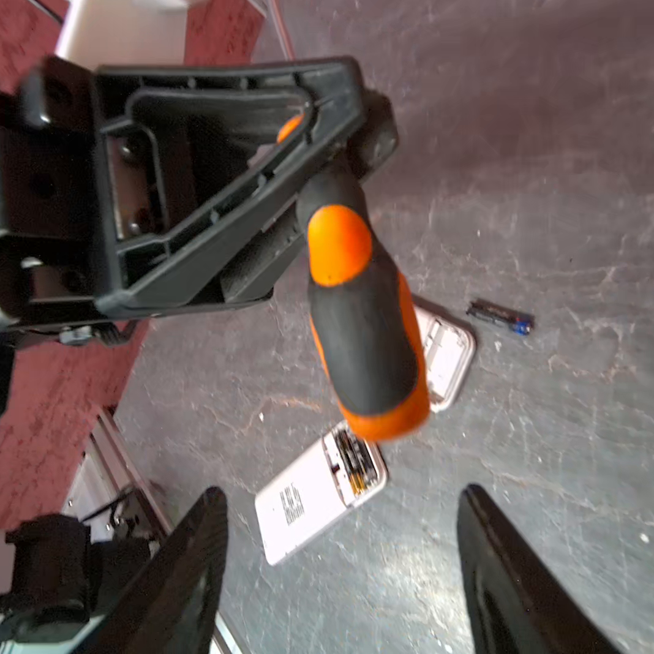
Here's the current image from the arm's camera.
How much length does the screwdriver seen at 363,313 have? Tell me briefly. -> It comes to about 65 millimeters.
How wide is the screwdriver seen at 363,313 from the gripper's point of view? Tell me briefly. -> Best guess: 24 millimeters.
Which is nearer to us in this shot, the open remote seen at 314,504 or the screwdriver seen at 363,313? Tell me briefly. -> The screwdriver is the nearer one.
